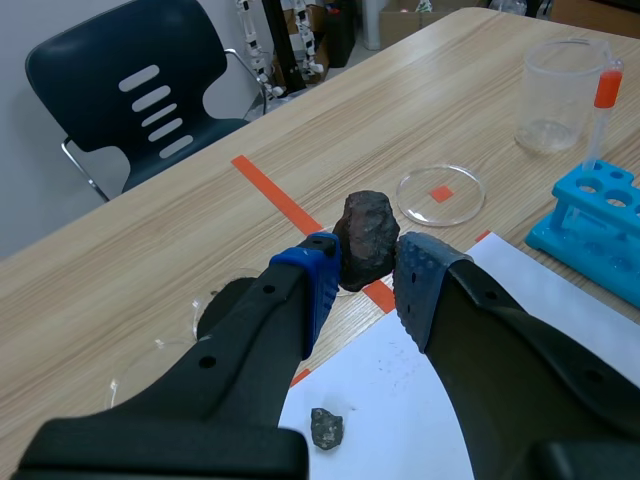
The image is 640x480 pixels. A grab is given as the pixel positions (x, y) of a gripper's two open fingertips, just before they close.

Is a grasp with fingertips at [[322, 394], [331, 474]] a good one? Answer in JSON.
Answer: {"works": true}

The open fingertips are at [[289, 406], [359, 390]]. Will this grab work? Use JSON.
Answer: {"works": false, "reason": "slips"}

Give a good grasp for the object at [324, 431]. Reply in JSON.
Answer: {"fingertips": [[301, 452], [356, 411]]}

